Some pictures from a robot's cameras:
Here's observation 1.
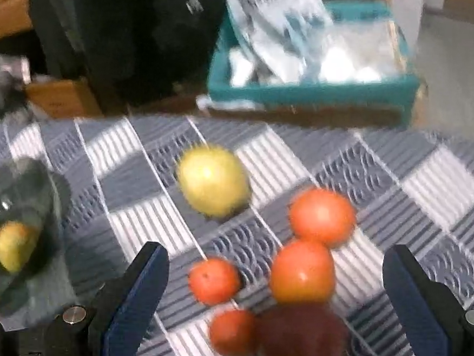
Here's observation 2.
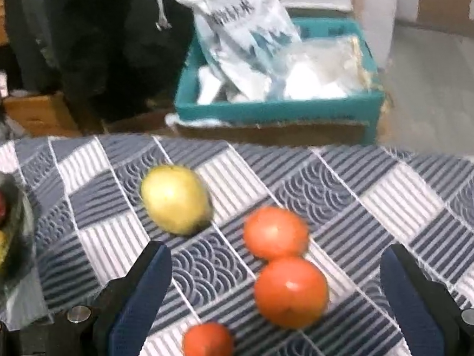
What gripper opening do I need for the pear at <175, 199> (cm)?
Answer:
The breadth of the pear at <175, 199> is about 7.1 centimeters.
